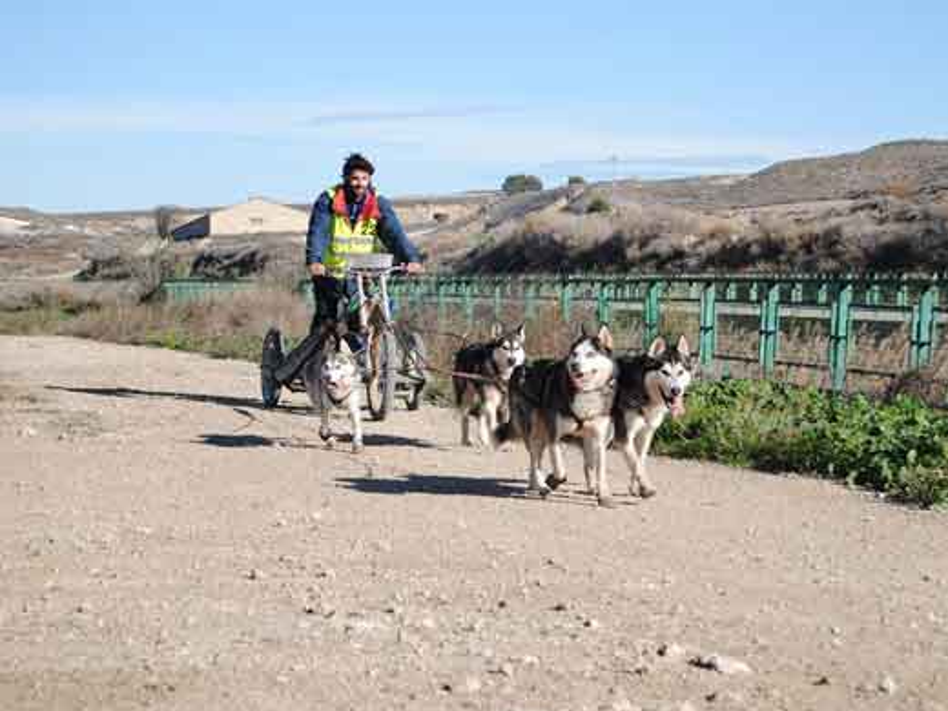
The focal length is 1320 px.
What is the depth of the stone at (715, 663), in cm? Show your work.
Edges: (690, 658), (750, 671)
True size ≈ 24.1 cm
Apparent size = √((750 − 690)² + (671 − 658)²) = 61 px
Distance = focal length × true size ÷ apparent size = 1320 × 24.1 ÷ 61 = 521.5 cm
